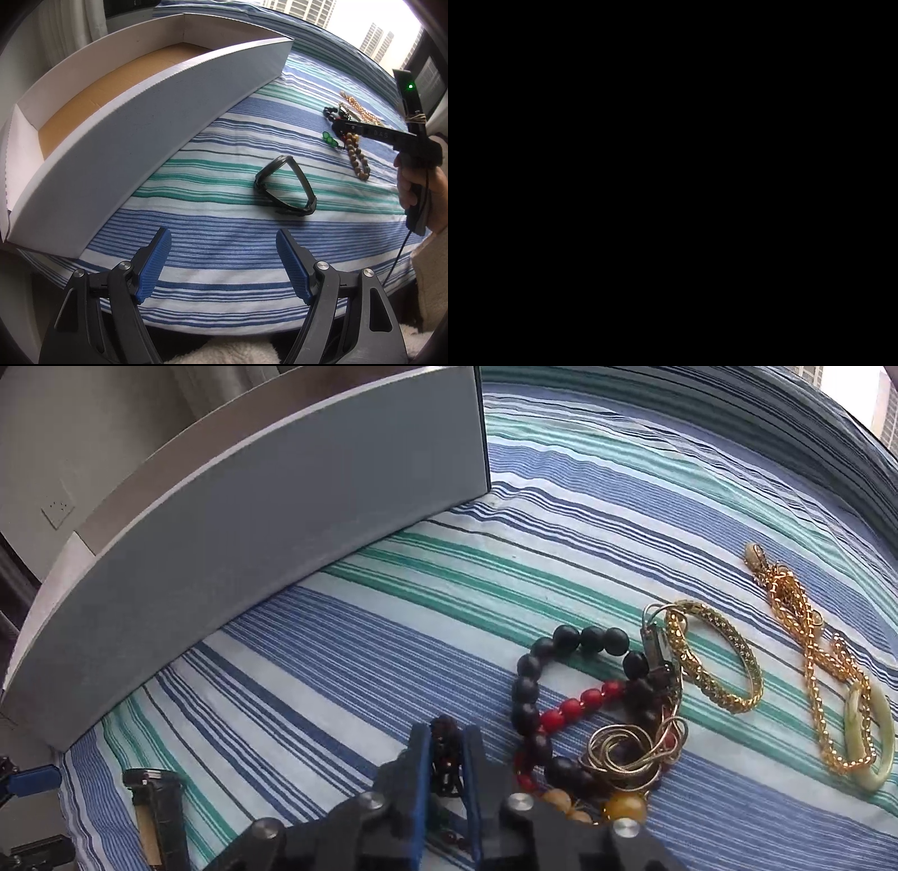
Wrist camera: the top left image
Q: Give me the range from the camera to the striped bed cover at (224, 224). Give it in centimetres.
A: 16.7 centimetres or so.
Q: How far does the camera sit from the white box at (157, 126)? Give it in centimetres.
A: I'd say 13.9 centimetres.
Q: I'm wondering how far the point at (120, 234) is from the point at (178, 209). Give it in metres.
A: 0.067 metres or so.
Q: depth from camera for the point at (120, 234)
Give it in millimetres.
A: Estimated at 148 millimetres.
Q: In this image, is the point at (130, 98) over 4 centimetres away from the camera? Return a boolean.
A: True
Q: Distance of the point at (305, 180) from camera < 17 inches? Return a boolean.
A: True
